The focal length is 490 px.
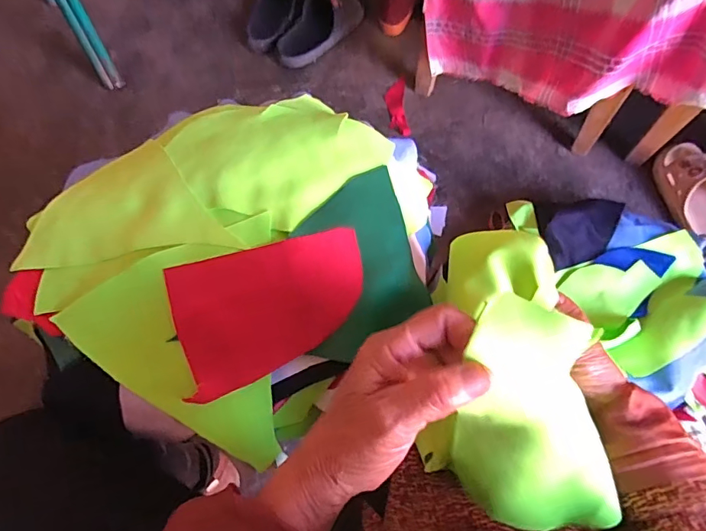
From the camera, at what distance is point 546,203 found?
950mm

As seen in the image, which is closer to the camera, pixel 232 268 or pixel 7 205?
pixel 232 268

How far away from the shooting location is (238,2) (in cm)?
116.8

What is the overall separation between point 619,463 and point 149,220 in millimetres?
403

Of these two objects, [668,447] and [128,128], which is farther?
[128,128]

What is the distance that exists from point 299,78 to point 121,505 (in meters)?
0.933

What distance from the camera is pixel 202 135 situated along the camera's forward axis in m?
0.452

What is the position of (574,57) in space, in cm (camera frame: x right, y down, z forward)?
(33.8, -31.7, 76.8)

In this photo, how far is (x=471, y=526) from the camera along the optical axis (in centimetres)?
34.5

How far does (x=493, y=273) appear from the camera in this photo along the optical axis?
1.255ft

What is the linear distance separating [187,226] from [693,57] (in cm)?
69.1

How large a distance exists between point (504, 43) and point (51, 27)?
1.038m

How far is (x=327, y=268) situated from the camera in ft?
1.275

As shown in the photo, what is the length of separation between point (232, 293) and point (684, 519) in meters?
0.346

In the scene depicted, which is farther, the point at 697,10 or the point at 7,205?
the point at 7,205

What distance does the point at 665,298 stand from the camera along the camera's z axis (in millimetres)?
842

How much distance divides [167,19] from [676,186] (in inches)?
45.08

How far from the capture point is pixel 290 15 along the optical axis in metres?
1.110

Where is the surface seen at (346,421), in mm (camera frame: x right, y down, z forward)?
(-3, 79, 243)

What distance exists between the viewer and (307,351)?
1.248 ft

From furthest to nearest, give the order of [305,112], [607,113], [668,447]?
[607,113] → [305,112] → [668,447]

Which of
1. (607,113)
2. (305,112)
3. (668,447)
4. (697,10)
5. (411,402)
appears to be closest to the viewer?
(411,402)

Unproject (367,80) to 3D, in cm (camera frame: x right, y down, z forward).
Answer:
(3.0, -41.1, 110.9)
